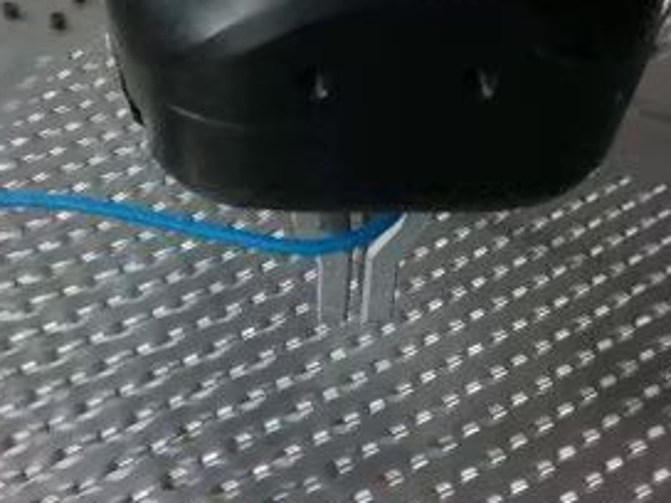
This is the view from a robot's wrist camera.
The distance from the camera to the spot at pixel (341,341) comes out to 33.4 cm.
The spot at pixel (425,425) lies at a distance from the table at (534,437) of about 4.6 cm.
Measured from the camera, the table at (534,437) is 31.9 cm away.
